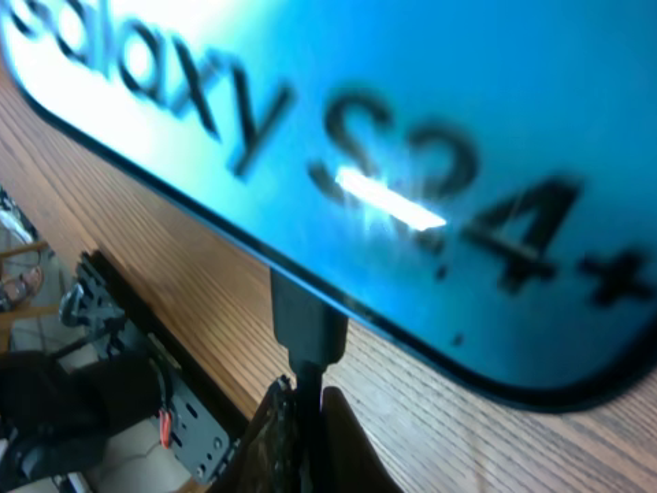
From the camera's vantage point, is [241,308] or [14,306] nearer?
[241,308]

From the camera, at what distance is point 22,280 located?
1697 mm

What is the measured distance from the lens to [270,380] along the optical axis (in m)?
0.354

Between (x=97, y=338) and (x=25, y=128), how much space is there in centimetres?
27.9

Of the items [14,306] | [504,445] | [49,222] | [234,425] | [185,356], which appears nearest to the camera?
[504,445]

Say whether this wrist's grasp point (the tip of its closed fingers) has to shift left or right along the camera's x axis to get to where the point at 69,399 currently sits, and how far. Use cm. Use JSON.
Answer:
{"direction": "left", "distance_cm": 17.5}

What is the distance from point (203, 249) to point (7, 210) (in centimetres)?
209.4

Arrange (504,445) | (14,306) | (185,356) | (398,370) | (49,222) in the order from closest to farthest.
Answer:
(504,445) < (398,370) < (185,356) < (49,222) < (14,306)

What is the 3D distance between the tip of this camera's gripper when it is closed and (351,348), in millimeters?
223

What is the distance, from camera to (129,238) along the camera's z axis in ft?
1.403

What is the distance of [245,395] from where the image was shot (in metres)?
0.371

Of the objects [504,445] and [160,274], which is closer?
[504,445]

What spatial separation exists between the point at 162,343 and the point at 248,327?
0.091m

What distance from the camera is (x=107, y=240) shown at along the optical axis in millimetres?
447

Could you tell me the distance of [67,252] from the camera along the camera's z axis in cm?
48.9

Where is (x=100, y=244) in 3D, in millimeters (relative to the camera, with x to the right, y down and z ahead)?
(-237, -2, 454)

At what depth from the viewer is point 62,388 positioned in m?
0.298

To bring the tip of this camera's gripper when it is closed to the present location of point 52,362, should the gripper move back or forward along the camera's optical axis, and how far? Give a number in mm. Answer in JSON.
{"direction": "forward", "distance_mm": 215}

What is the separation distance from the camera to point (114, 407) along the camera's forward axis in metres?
0.333

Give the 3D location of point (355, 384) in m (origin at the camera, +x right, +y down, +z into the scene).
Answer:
(0.019, 0.098, 0.316)

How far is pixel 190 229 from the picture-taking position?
38.1cm

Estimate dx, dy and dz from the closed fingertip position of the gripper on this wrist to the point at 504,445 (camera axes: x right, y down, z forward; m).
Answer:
(0.108, 0.085, 0.172)

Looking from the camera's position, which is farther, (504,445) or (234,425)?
(234,425)

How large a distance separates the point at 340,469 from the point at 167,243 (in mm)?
371

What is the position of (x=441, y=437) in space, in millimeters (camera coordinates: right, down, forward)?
(73, 123, 287)

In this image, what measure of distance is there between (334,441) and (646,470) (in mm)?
246

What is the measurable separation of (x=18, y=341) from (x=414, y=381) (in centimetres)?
185.7
